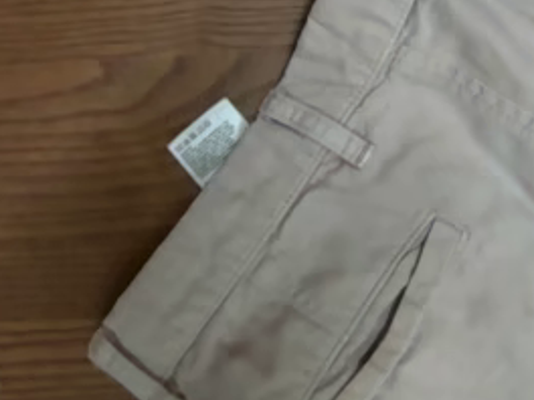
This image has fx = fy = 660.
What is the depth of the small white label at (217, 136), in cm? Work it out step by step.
Real size: about 3.7 cm
Edges: (184, 165), (242, 115)
Size in pixels = sqrt((242 - 184)^2 + (165 - 115)^2) = 77 px
Distance from the camera = focal length * real size / size in pixels = 660 * 3.7 / 77 = 31.7 cm
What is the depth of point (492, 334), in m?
0.312
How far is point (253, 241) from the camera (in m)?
0.313
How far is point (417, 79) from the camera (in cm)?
31.4
